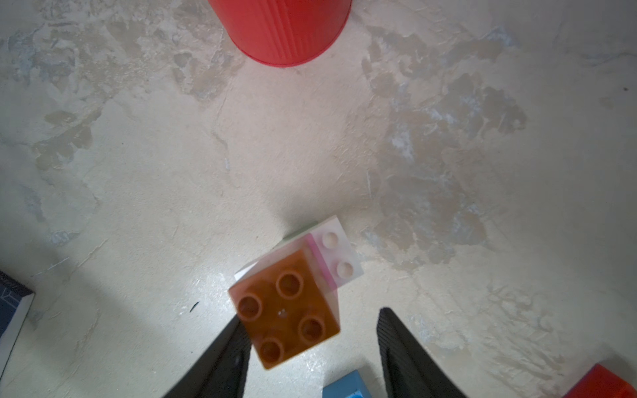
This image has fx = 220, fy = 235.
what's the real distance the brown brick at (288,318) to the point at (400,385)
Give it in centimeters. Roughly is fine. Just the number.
4

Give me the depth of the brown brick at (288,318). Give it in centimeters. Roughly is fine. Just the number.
8

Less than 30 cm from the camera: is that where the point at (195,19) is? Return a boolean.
True

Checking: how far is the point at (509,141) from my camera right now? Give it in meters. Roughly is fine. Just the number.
0.17

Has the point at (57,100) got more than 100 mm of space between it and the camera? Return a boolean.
True

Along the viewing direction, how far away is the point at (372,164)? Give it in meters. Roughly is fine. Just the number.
0.18

